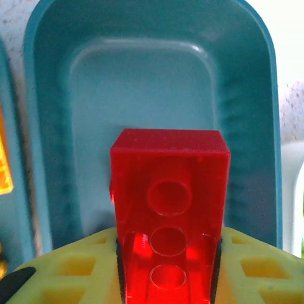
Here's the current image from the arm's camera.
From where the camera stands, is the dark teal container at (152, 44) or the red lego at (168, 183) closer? red lego
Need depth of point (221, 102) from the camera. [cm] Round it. 23
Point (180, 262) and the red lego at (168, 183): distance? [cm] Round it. 3
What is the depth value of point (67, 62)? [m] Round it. 0.20
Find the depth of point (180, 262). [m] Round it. 0.08
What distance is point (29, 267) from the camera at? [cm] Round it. 6
